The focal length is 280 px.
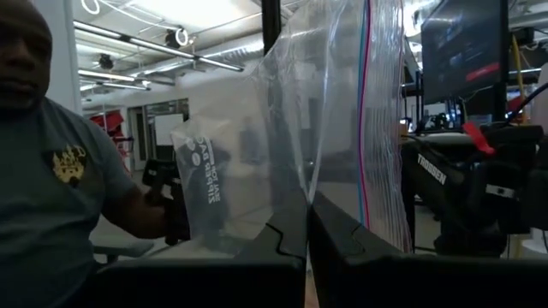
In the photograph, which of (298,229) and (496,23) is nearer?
(298,229)

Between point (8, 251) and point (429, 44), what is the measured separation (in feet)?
4.52

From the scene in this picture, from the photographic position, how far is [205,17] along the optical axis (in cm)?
401.7

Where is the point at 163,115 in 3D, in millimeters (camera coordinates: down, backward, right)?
(-709, -4992, -2048)

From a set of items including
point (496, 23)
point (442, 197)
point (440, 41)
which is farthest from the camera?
point (440, 41)

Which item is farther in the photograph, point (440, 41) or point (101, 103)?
point (101, 103)

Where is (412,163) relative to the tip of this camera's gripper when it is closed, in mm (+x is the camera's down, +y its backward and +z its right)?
(0, -478, 277)

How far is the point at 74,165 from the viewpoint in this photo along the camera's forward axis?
50.4 cm

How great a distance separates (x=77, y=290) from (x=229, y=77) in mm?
4780

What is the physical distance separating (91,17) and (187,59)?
1.45 metres

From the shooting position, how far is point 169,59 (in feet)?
16.23

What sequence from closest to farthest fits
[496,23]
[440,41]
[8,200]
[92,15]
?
[8,200] → [496,23] → [440,41] → [92,15]

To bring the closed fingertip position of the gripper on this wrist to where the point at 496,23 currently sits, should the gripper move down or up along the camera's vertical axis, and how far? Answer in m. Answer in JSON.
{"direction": "up", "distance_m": 0.337}

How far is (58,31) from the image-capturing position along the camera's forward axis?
2553mm

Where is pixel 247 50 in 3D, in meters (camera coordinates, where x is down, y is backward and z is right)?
(-1.657, -4.354, -0.476)

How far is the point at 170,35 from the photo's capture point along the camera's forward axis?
4343 millimetres

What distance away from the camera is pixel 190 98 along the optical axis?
196.72 inches

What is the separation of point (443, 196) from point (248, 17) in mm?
4146

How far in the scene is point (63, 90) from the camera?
2557mm

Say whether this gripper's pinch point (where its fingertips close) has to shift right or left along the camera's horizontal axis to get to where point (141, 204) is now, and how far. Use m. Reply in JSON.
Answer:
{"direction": "left", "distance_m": 0.301}

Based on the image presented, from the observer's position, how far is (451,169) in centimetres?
49.8

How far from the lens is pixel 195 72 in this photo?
505.8 cm

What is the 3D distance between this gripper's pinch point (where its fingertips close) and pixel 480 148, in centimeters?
41.1

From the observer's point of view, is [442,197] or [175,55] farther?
[175,55]

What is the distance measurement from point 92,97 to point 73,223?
5.71 meters

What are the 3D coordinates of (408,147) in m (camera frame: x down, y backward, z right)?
(-0.016, -0.603, 0.288)

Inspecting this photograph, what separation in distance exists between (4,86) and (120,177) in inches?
9.79
